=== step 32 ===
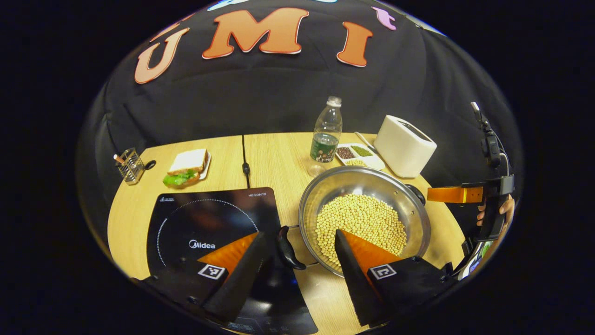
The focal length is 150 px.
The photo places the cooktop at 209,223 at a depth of 8 in.
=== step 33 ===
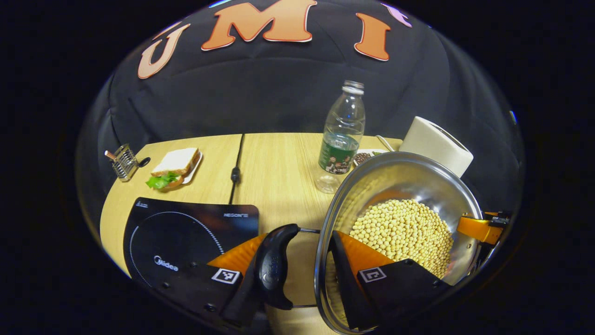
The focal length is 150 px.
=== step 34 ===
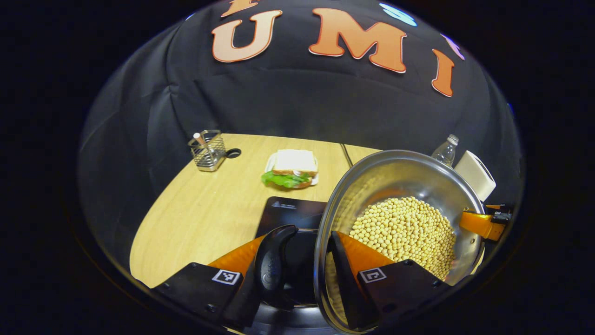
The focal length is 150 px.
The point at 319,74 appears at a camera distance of 16 in.
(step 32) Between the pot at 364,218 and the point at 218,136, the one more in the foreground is the pot at 364,218.
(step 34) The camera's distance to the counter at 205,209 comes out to 11 in.
